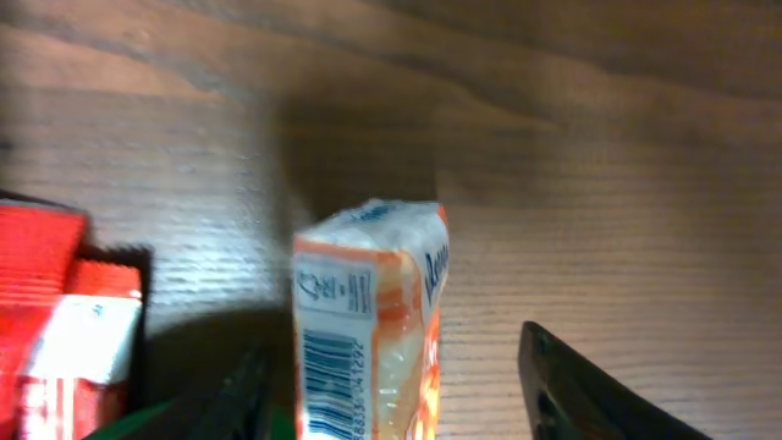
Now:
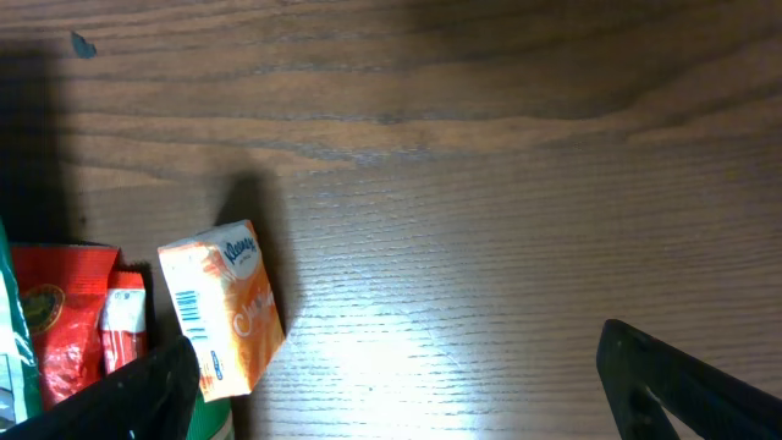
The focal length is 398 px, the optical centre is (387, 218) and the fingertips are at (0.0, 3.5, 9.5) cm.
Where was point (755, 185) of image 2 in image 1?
out of view
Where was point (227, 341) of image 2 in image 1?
out of view
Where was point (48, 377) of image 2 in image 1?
out of view
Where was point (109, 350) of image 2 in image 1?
[37, 416]
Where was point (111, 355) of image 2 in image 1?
[41, 426]
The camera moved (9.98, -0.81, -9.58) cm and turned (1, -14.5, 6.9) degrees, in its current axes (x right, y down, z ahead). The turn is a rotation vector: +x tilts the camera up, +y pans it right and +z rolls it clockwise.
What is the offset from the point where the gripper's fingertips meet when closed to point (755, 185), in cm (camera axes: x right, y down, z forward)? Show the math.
In image 1: out of view, so can't triangulate
Depth by eye ≈ 19.4 cm
Right of the camera ≈ 18.2 cm
Down from the camera ≈ -1.6 cm
From the fingertips = (right, down, depth) − fingertips = (18.2, -1.6, 19.4) − (0.0, 3.5, 9.5) = (18.2, -5.1, 9.9) cm
Is that point where the fingertips would close? no
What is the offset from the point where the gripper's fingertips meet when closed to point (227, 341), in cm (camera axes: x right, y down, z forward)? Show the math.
In image 1: out of view, so can't triangulate
Depth by eye ≈ 17.5 cm
Right of the camera = (x − centre x) × depth / focal length = (227 − 387) × 17.5 / 398 = -7.0 cm
Down from the camera = (y − centre y) × depth / focal length = (341 − 218) × 17.5 / 398 = 5.4 cm
From the fingertips = (right, down, depth) − fingertips = (-7.0, 5.4, 17.5) − (0.0, 3.5, 9.5) = (-7.0, 1.9, 8.0) cm
Is that point where the fingertips would close? no
